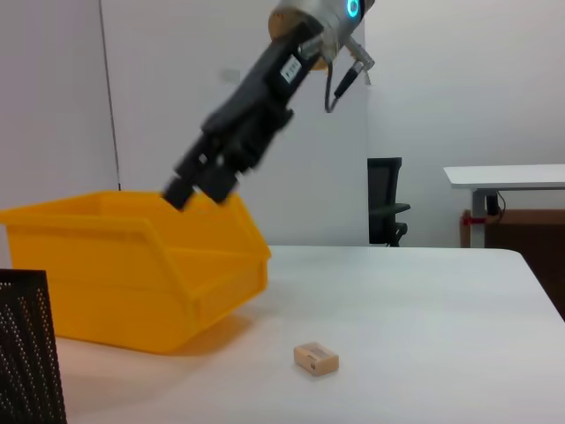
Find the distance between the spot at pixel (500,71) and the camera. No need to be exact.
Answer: 9 ft
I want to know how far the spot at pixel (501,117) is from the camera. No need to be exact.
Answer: 9 ft
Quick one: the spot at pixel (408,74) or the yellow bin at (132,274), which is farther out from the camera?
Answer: The spot at pixel (408,74)
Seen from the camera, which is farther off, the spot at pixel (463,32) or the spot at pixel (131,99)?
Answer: The spot at pixel (463,32)
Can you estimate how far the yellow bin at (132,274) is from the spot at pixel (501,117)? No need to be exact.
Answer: 9 ft
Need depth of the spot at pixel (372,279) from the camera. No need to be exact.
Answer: 2 ft
